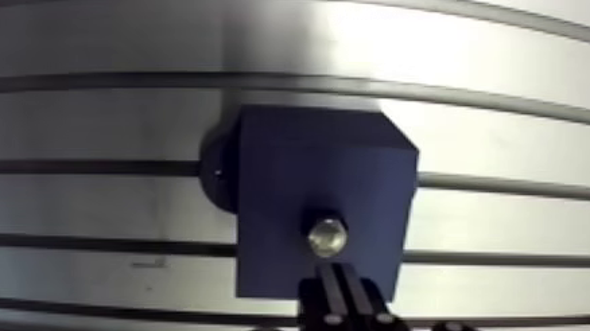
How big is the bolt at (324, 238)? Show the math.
True size: about 1.6 cm
Edges: (310, 246), (345, 228)
Size in the image = sqrt((345 - 310)^2 + (246 - 228)^2) = 39 px
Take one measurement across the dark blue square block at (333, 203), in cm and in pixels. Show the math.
True size: about 7.3 cm
Edges: (237, 202), (409, 204)
Size in the image = sqrt((409 - 237)^2 + (204 - 202)^2) = 172 px
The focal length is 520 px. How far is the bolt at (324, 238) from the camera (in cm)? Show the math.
Distance from the camera = focal length * true size / size in the image = 520 * 1.6 / 39 = 21.3 cm
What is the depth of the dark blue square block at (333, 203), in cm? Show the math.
Distance from the camera = focal length * true size / size in the image = 520 * 7.3 / 172 = 22.1 cm
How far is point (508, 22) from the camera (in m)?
0.24
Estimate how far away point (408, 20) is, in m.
0.24
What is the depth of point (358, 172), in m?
0.21
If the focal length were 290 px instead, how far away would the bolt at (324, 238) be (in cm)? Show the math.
Distance from the camera = focal length * true size / size in the image = 290 * 1.6 / 39 = 11.9 cm
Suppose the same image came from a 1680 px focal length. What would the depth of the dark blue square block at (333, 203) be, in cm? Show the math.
Distance from the camera = focal length * true size / size in the image = 1680 * 7.3 / 172 = 71.3 cm
